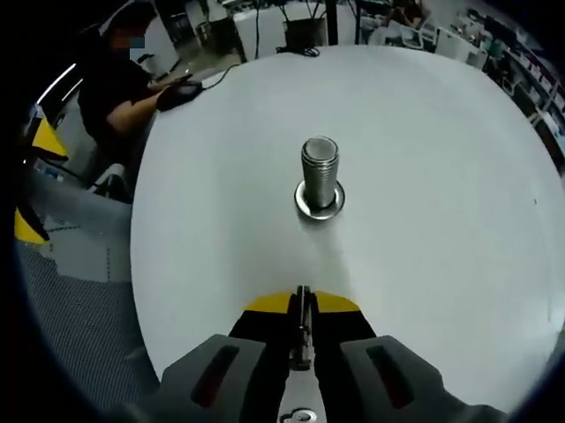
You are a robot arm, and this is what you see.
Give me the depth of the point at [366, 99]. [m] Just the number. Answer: 0.197
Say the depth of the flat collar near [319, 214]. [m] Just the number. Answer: 0.128
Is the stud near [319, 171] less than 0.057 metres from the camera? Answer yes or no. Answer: no
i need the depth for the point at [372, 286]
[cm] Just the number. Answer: 11.8
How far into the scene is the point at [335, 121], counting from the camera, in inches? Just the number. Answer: 7.2
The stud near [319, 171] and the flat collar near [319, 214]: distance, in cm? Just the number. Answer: 4.4
